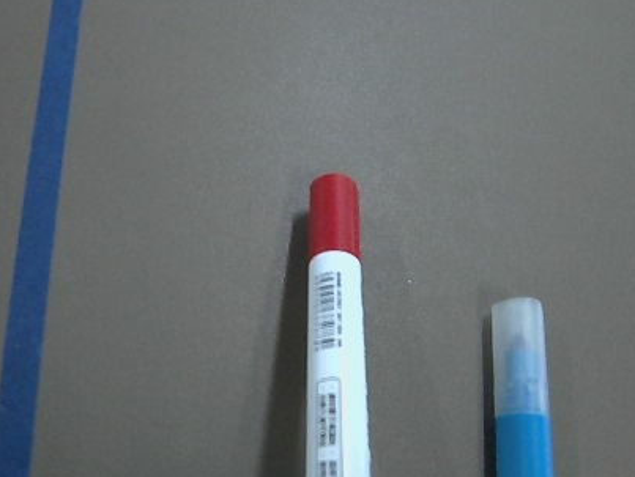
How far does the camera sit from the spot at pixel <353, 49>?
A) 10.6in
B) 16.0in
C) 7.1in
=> A)
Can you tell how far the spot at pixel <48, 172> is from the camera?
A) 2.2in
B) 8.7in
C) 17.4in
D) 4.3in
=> B)
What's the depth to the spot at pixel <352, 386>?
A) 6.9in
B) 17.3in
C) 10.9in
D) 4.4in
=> A)
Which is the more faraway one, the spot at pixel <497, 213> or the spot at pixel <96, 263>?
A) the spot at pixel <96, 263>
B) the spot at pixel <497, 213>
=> B)
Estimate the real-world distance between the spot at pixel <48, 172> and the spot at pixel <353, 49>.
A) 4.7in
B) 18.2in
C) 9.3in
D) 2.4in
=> A)
